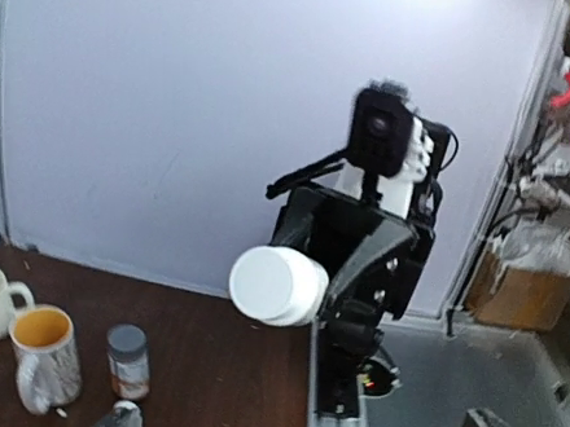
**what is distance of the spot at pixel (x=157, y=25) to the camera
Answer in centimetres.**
Roughly 69.4 centimetres

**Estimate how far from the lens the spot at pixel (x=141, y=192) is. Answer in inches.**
Roughly 32.6 inches

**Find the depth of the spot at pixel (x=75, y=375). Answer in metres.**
Roughly 0.536 metres

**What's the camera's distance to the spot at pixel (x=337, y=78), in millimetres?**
Roughly 711 millimetres

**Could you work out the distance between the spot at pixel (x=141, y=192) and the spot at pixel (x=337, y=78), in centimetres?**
Roughly 43.1 centimetres

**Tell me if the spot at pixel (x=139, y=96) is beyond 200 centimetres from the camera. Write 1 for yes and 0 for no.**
0

